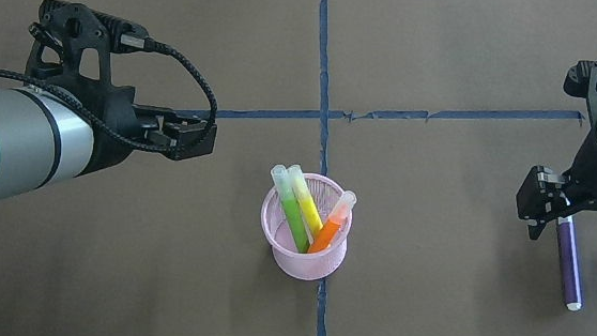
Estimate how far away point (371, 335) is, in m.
0.802
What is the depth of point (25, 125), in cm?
50.6
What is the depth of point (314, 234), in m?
0.774
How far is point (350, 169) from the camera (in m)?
0.870
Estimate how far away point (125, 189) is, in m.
0.860
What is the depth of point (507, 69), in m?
0.928
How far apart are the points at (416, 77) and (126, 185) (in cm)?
37.1
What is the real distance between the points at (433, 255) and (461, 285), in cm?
4.5
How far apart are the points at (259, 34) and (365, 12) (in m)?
0.137
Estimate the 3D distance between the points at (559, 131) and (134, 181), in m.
0.504
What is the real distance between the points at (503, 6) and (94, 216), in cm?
56.4
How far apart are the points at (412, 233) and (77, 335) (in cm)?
38.1
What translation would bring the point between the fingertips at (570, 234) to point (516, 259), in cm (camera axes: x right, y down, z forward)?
-5.4, 2.8, 2.3
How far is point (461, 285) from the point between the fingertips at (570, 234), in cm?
13.0
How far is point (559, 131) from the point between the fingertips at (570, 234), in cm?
14.6
